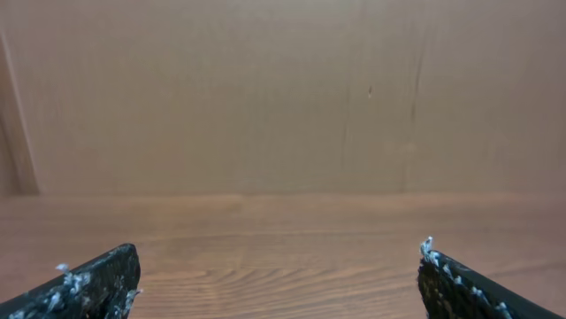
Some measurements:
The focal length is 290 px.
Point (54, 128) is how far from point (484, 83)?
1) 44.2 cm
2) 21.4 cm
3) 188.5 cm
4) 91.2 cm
4
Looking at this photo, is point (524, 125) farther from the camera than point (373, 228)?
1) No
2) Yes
2
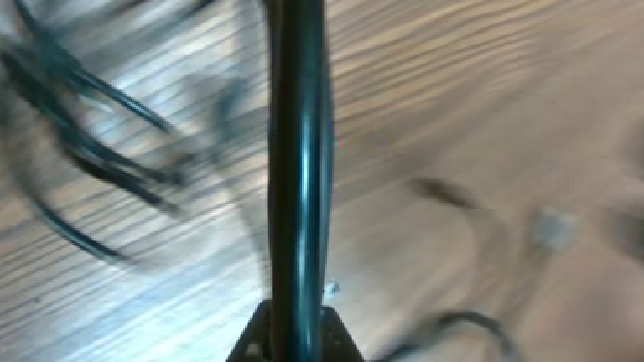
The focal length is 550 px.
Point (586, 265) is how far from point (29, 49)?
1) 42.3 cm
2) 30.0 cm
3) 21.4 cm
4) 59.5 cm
1
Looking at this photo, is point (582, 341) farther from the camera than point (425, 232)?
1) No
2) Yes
2
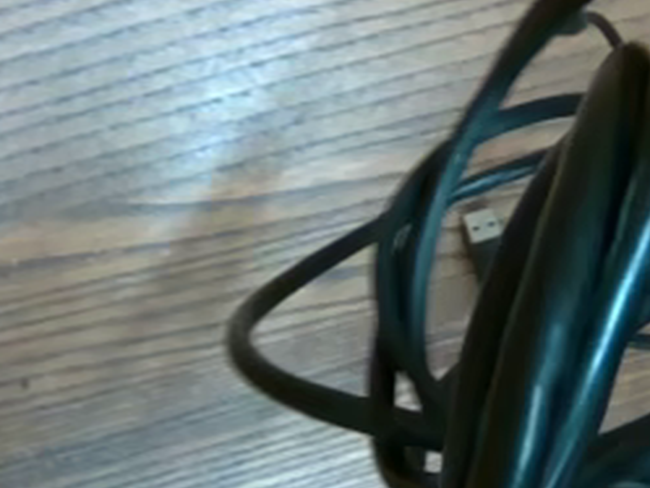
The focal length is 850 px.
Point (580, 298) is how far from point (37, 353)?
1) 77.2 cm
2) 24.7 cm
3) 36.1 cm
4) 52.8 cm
2
